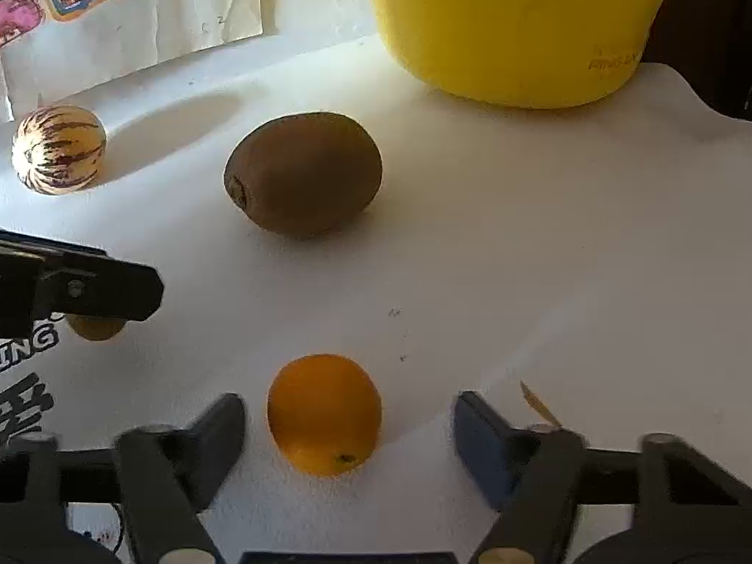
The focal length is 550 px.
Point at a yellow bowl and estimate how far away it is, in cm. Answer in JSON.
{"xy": [485, 28], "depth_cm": 24.1}
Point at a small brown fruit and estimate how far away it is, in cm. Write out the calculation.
Pixel: (307, 172)
Edge pixels: (250, 218), (361, 126)
Size in pixels = sqrt((361 - 250)^2 + (218 - 126)^2) = 144 px
Physical size ≈ 5.8 cm
Depth = focal length * physical size / size in pixels = 550 * 5.8 / 144 = 22.2 cm
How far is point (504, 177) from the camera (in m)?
0.25
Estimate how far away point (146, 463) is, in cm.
8.2
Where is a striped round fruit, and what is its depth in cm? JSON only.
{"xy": [60, 143], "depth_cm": 24.4}
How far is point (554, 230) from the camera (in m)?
0.22
